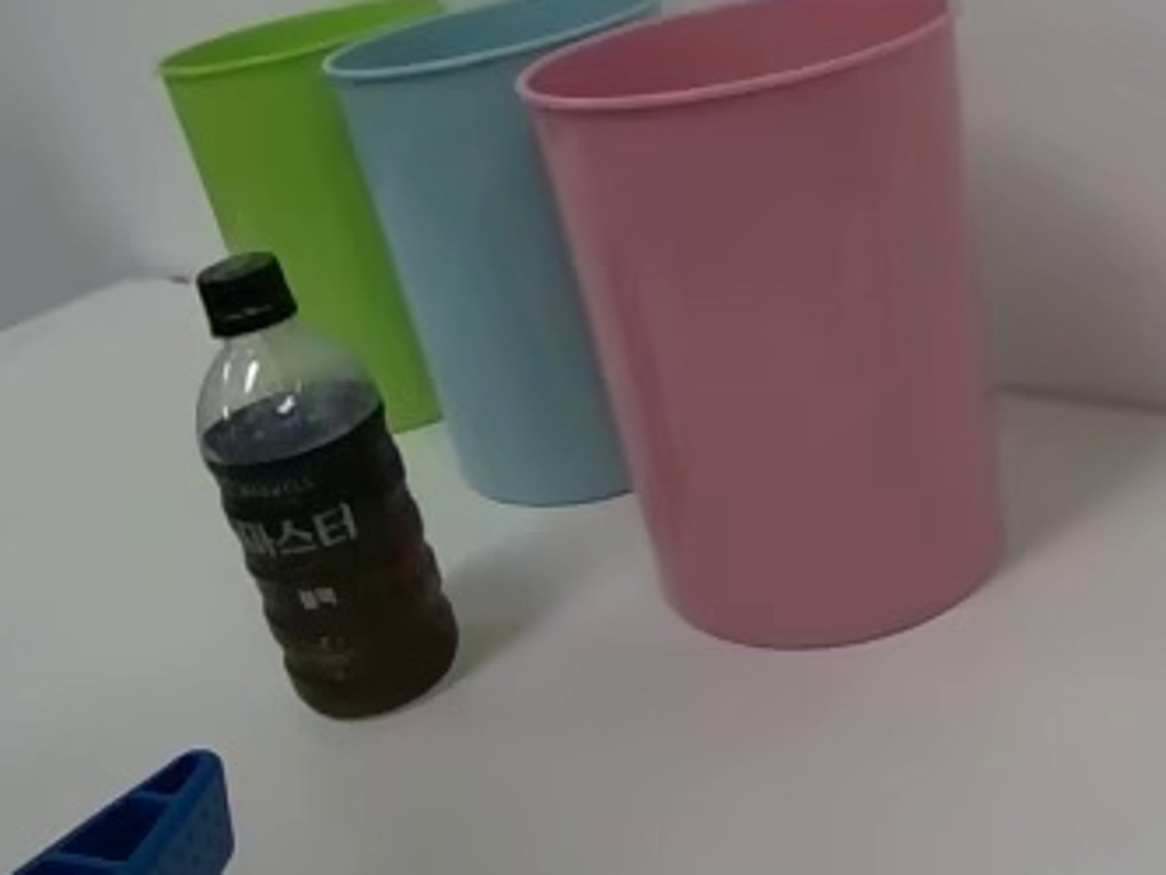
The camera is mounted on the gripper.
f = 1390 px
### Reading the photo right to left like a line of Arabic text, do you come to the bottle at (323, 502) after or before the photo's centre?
after

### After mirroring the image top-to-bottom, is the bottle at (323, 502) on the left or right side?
left

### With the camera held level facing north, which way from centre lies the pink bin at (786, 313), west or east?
east

